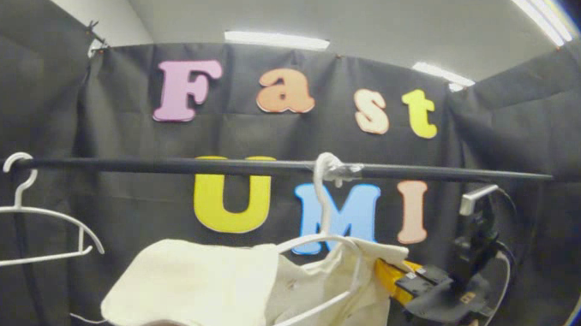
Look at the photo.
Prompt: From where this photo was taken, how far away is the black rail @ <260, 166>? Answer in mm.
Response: 305

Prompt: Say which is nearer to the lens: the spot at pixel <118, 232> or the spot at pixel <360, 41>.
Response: spot at pixel <118, 232>

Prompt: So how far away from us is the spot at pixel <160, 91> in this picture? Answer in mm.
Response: 1015

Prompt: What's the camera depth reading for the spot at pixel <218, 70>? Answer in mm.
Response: 1084

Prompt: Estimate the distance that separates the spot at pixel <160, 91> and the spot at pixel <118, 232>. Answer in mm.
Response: 677

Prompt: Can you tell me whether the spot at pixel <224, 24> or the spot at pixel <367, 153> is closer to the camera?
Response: spot at pixel <367, 153>

